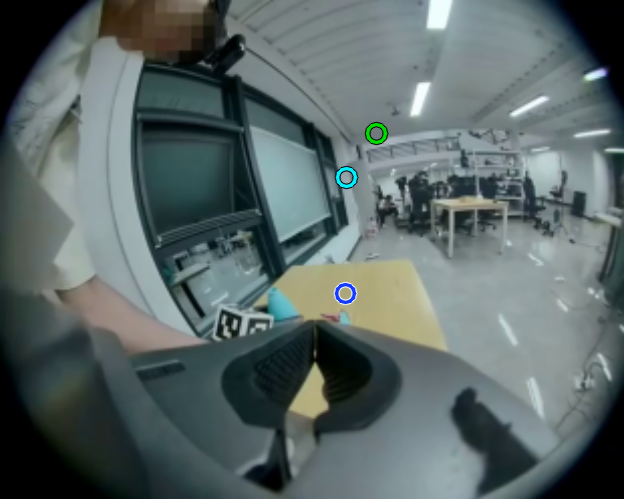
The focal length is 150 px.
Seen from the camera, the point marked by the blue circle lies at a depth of 0.49 meters.
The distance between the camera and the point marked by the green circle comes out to 3.26 meters.
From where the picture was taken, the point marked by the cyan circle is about 3.16 meters away.
